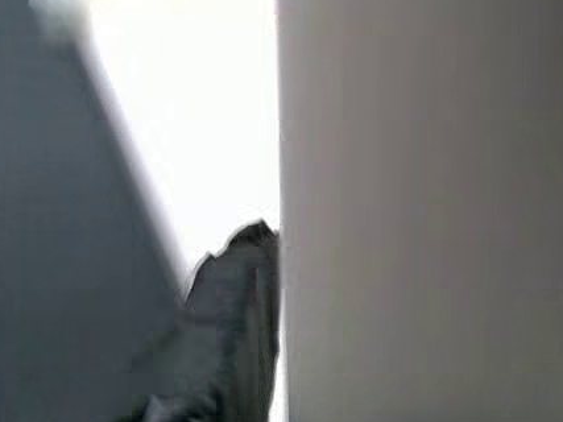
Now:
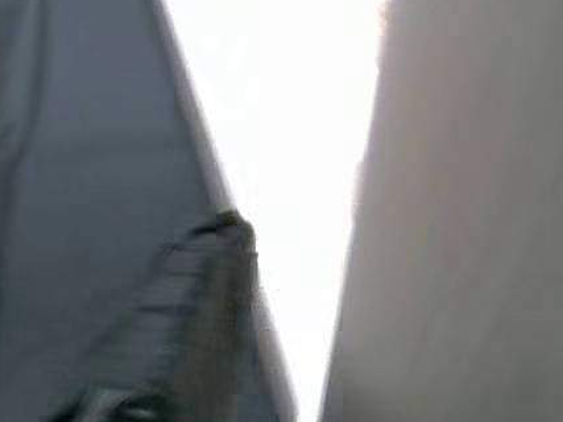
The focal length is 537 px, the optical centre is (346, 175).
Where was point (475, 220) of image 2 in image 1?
out of view
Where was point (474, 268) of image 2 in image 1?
out of view
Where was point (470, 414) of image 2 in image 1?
out of view
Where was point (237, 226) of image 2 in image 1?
on the gripper
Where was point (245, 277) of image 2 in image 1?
on the gripper
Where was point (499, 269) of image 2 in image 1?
out of view
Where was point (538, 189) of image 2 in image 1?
out of view
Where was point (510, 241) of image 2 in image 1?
out of view
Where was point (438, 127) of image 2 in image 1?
out of view
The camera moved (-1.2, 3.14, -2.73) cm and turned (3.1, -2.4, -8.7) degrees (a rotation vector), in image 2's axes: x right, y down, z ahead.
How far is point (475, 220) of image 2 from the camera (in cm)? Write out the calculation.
Match in image 1: out of view, so can't triangulate
Depth by eye ≈ 5.3 cm
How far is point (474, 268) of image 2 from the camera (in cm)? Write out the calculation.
Match in image 1: out of view, so can't triangulate
Depth by eye ≈ 5.4 cm
